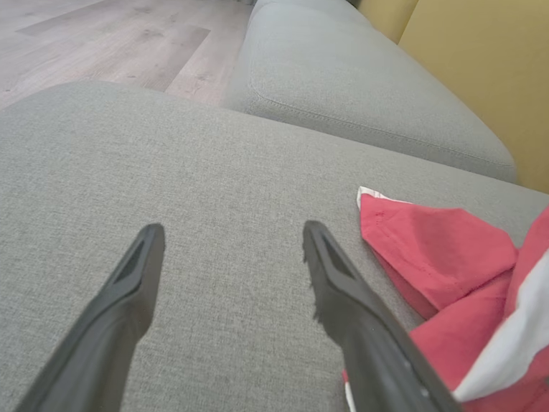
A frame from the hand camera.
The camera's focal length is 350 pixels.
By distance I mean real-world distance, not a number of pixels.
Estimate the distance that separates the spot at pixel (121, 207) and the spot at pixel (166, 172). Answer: approximately 2.2 in
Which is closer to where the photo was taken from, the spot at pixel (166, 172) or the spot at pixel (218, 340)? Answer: the spot at pixel (218, 340)
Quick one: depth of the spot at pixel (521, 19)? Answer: approximately 33.8 in
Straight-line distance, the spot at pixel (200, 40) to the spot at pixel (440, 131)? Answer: approximately 66.5 in
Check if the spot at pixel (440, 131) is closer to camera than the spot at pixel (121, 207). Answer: no
